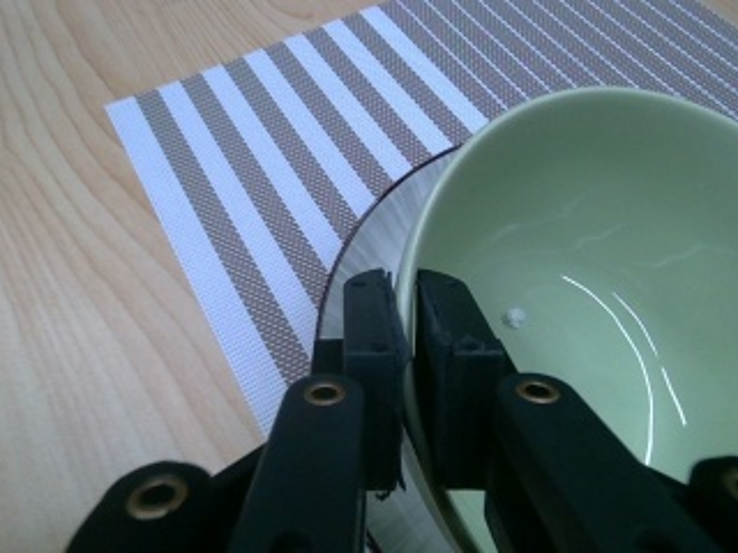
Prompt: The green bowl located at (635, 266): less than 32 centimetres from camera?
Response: Yes.

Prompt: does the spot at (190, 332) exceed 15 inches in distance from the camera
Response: No.

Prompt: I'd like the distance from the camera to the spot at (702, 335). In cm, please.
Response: 15.7

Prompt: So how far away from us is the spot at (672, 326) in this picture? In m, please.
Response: 0.163

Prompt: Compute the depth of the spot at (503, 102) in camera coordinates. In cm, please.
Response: 23.8

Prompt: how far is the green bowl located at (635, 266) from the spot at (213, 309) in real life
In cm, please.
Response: 14.8

